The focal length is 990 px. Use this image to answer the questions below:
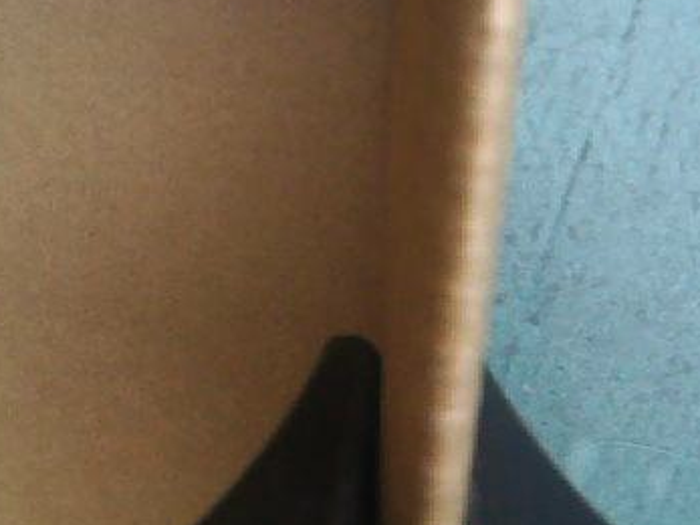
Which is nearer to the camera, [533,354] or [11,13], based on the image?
[11,13]

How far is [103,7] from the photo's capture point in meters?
0.17

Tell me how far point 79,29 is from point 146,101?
16mm

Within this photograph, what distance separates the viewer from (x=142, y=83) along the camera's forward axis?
6.64 inches

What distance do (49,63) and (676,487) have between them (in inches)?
7.92

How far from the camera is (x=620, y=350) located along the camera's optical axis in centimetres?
27.6

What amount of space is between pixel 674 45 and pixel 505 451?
20.7 centimetres

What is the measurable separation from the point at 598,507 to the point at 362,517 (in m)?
0.21

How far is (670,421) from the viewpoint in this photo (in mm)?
277

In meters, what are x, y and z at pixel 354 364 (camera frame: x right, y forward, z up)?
(0.000, 0.111, -0.011)

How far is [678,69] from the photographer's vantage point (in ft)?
0.89

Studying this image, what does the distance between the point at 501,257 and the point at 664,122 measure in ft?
0.19

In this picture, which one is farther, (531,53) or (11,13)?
(531,53)

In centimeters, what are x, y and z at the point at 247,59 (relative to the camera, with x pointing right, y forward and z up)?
(-1.8, 16.7, 3.4)

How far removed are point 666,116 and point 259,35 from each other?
14.8 centimetres

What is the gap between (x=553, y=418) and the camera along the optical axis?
0.911ft

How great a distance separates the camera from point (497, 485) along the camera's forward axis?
3.47 inches

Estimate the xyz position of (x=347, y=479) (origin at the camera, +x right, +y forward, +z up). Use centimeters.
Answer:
(0.0, 8.9, -1.9)

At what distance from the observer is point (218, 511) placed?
0.277 ft

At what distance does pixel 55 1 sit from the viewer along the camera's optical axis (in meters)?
0.17
